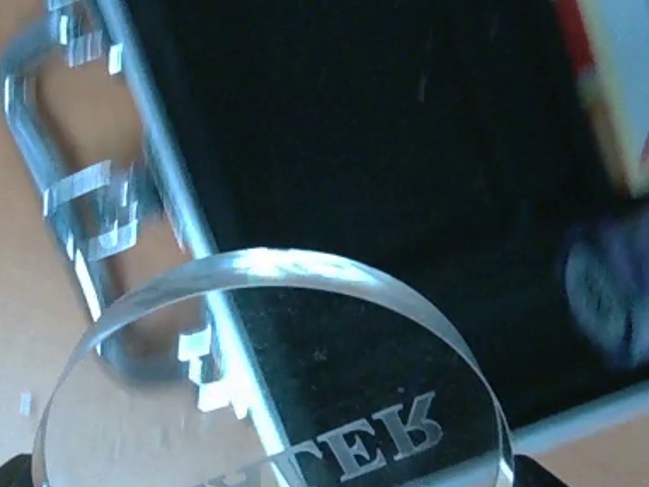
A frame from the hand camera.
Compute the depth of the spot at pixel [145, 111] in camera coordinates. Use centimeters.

~16.2 centimeters

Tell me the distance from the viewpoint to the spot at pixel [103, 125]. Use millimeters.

~192 millimeters

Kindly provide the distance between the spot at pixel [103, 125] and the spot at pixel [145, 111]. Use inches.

~1.5 inches

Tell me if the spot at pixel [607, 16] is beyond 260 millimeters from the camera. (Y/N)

N

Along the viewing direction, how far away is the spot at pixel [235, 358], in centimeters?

~8.2 centimeters

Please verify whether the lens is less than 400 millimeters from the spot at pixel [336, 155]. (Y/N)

Y

